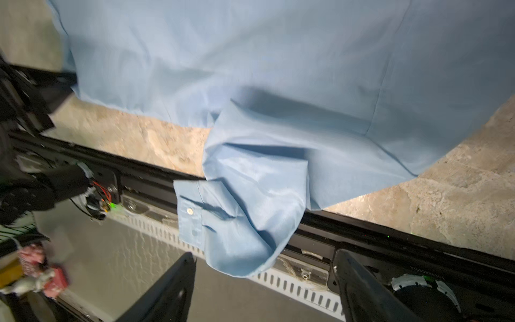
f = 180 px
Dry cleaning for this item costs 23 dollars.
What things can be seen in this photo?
There is a light blue garment with a sleeve, a beige stone-like surface, dark metal rails, a pale toothed strip, some wires and black gripper fingers.
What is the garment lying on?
The garment is lying on a mottled, stone-like beige surface, with its sleeve hanging over the edge.
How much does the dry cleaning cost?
23 dollars
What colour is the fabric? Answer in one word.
Blue
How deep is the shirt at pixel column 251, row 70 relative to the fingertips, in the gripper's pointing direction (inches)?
7.4
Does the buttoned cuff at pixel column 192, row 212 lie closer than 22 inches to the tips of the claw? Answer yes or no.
Yes
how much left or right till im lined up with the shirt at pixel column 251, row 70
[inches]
0.5 left
